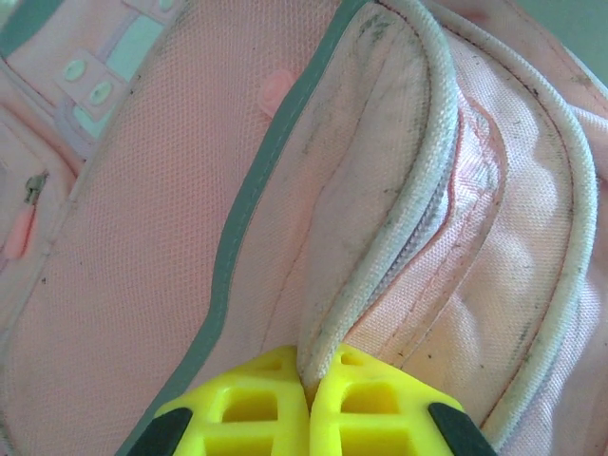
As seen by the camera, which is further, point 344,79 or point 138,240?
point 138,240

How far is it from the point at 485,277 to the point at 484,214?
0.017 metres

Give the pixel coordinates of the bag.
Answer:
(170, 210)

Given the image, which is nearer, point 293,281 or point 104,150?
point 293,281

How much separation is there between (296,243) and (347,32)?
0.211 feet

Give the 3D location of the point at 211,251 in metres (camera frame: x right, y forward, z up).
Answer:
(-0.034, 0.136, -0.009)

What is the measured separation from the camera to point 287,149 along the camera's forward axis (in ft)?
0.397

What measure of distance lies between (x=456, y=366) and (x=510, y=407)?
0.016 m

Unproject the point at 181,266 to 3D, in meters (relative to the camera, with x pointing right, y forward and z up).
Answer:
(-0.046, 0.139, -0.015)

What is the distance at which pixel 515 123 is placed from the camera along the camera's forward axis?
109 millimetres

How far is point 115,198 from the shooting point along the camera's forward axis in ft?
0.484

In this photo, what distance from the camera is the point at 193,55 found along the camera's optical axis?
0.460 feet

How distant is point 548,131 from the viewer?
110mm

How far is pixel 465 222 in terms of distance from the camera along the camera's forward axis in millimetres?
98

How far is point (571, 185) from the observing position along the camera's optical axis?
0.346ft

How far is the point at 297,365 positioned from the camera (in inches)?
3.11

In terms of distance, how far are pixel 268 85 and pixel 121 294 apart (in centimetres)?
9.9
